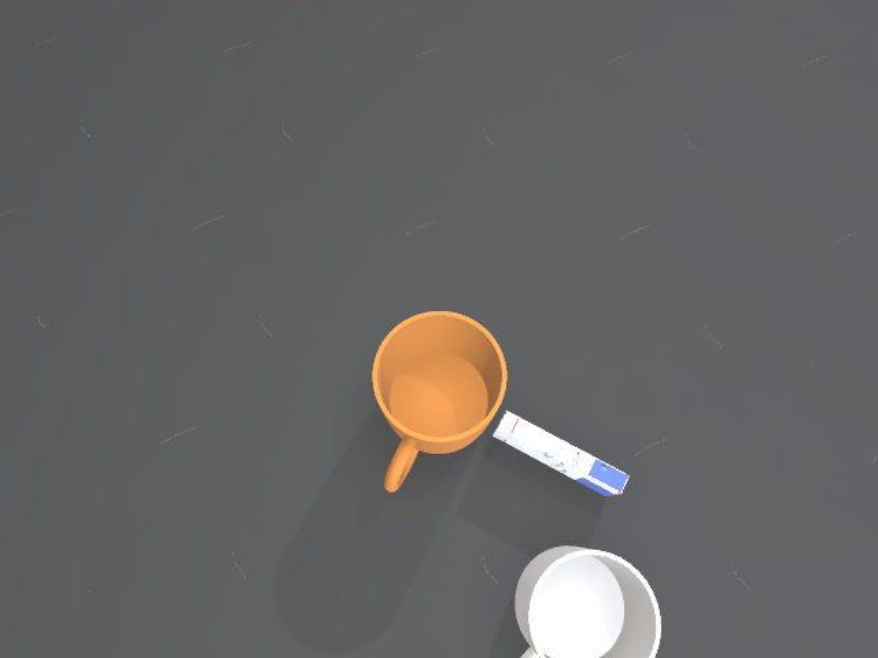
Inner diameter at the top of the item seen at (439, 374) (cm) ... 8.6 cm
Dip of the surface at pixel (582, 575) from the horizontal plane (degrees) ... 0°
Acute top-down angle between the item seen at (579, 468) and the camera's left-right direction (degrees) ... 28°
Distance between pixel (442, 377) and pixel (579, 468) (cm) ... 13.4 cm
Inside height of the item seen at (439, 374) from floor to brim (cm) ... 9.3 cm
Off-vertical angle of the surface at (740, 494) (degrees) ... 90°
